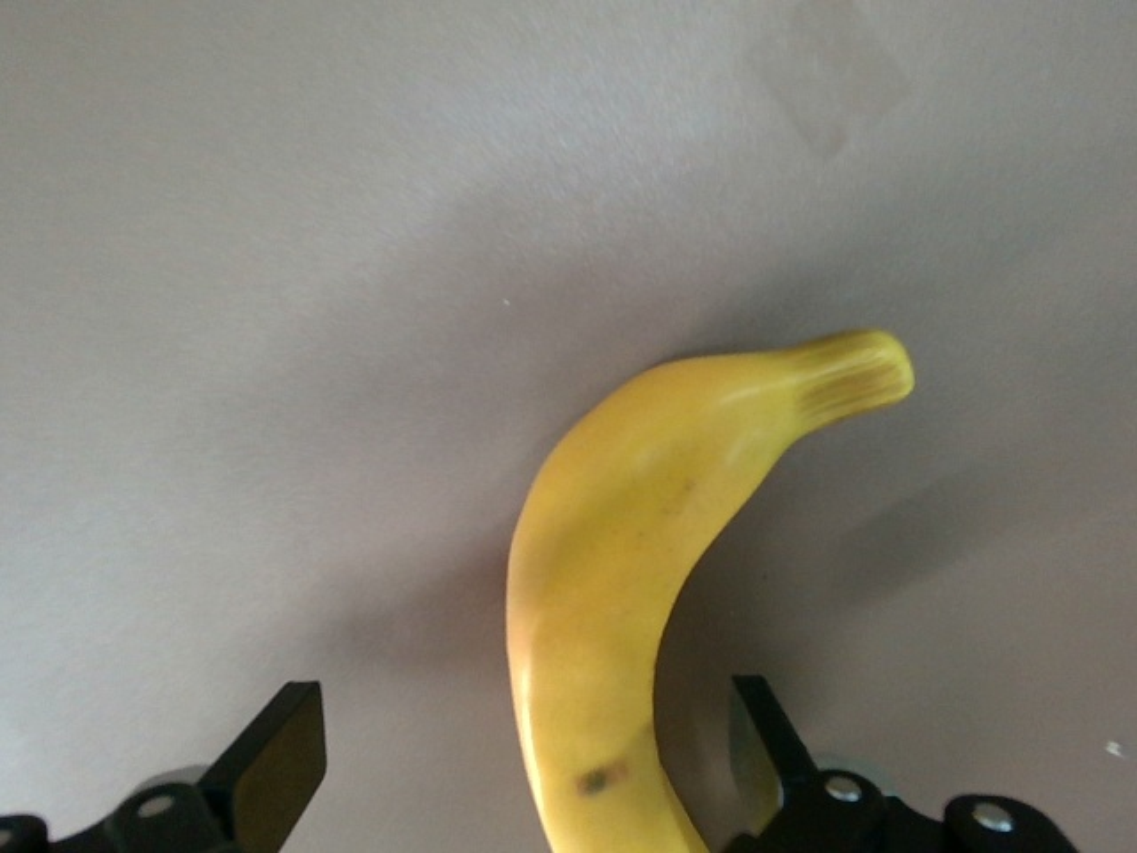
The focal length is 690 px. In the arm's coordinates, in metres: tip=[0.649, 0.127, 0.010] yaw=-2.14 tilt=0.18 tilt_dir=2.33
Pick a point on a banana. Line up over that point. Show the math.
Banana: pixel (636, 489)
Going straight down, the gripper lands at: (530, 694)
Gap right in the picture: about 0.024 m
Gap up in the picture: about 0.058 m
Picture right, in the arm's axes = (cos(yaw), sin(yaw)) = (cos(-2.14), sin(-2.14)) = (-0.539, -0.842)
Picture up, in the arm's axes = (-sin(yaw), cos(yaw)) = (0.842, -0.539)
Move = gap right * picture right + gap up * picture up = 0.024 * (-0.539, -0.842) + 0.058 * (0.842, -0.539) = (0.036, -0.051) m
Goal = tip + move = (0.649, 0.127) + (0.036, -0.051) = (0.685, 0.076) m
Distance to move = sqrt(0.036^2 + (-0.051)^2) = 0.062 m
Already lined up (within 0.02 m)? 0.062 >= 0.02, so no
